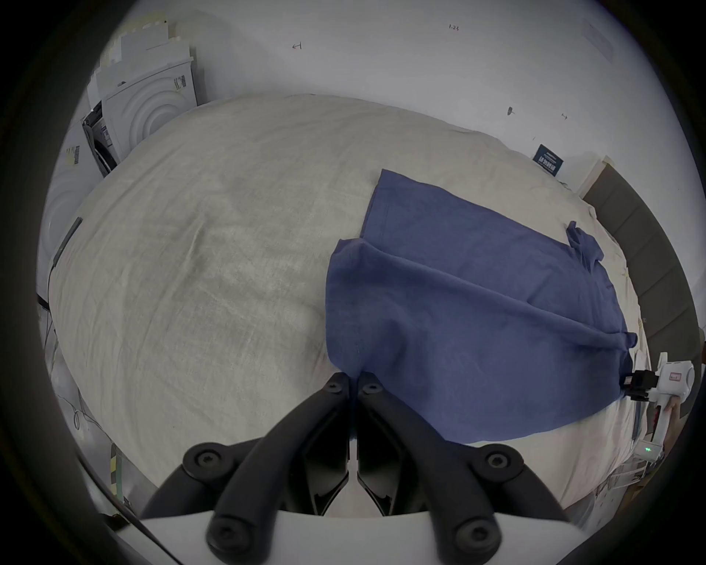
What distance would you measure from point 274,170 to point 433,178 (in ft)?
0.82

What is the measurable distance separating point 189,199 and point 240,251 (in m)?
0.15

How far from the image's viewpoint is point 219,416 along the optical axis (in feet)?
0.38

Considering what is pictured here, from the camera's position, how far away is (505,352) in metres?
0.17

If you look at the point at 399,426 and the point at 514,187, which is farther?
the point at 514,187

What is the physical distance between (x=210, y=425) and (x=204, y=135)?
61.2cm

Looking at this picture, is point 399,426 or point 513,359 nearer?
point 399,426

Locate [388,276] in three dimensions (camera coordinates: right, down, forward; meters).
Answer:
(0.031, -0.006, 0.184)

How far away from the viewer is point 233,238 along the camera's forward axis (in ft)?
0.65

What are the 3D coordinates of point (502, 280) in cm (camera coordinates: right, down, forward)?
(18.0, -0.4, 21.2)

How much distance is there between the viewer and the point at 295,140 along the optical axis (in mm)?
323

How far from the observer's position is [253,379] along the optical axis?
13.6 cm

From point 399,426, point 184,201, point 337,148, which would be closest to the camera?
point 399,426

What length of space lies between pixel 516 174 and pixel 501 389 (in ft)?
1.92

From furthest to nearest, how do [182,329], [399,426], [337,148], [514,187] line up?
[514,187] → [337,148] → [182,329] → [399,426]

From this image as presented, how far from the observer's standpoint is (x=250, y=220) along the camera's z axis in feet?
0.70

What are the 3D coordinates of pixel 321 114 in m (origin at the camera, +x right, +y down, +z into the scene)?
(-0.088, -0.453, 0.436)

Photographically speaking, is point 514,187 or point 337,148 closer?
point 337,148

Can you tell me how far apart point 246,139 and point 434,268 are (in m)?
0.43

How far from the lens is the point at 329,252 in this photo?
20.0 cm

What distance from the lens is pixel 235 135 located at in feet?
1.12

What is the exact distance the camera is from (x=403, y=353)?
6.12 inches

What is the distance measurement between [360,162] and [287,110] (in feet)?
1.32
